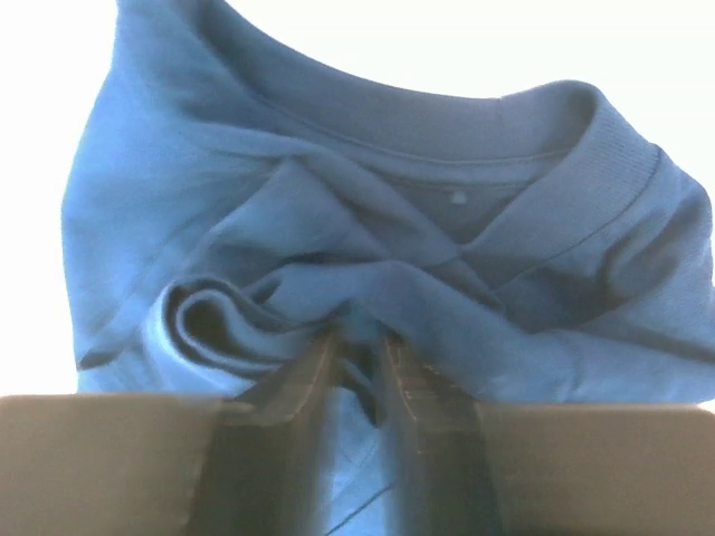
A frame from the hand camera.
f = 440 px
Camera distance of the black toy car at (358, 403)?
I can't tell, because I don't see any black toy car.
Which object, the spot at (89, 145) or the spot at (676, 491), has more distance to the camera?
the spot at (89, 145)
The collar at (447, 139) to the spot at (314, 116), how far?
3.9 centimeters
